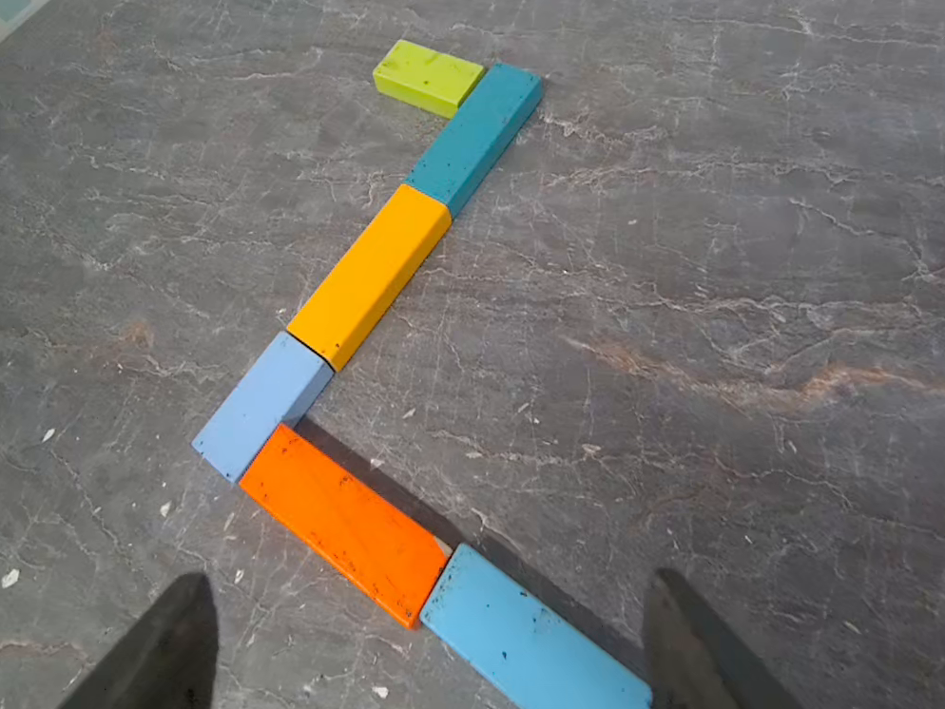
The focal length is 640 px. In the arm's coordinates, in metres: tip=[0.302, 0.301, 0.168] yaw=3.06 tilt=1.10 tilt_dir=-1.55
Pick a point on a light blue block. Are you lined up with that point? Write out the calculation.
Light blue block: at (540, 670)
Going straight down, the gripper lands at: (519, 694)
Offset right in the image ~ 0.007 m
Offset up in the image ~ 0.007 m
Image right, in the arm's axes = (cos(yaw), sin(yaw)) = (cos(3.06), sin(3.06)) = (-0.997, 0.082)
Image up, in the arm's axes = (-sin(yaw), cos(yaw)) = (-0.082, -0.997)
Move = offset right * image right + offset up * image up = 0.007 * (-0.997, 0.082) + 0.007 * (-0.082, -0.997) = (-0.008, -0.006) m
Target = tip + move = (0.302, 0.301) + (-0.008, -0.006) = (0.294, 0.295) m
Length of the move = sqrt((-0.008)**2 + (-0.006)**2) = 0.010 m
Lined up (within 0.02 m)? 0.010 < 0.02, so yes
